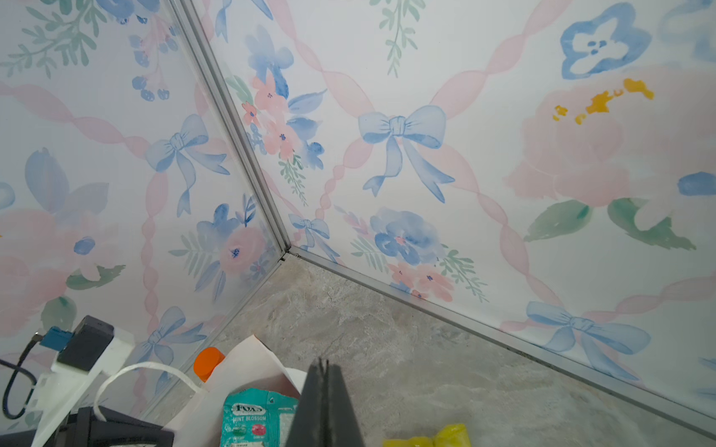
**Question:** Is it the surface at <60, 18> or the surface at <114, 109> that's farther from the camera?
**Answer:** the surface at <114, 109>

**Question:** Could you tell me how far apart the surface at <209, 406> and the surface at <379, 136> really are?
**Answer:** 430 mm

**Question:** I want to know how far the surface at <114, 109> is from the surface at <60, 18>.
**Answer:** 128 mm

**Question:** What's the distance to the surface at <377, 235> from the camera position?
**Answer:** 630 mm

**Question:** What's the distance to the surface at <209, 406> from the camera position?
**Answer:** 319 mm

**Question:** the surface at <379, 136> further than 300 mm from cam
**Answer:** yes

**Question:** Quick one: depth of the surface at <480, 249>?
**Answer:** 513 mm

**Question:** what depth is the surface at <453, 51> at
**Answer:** 356 mm

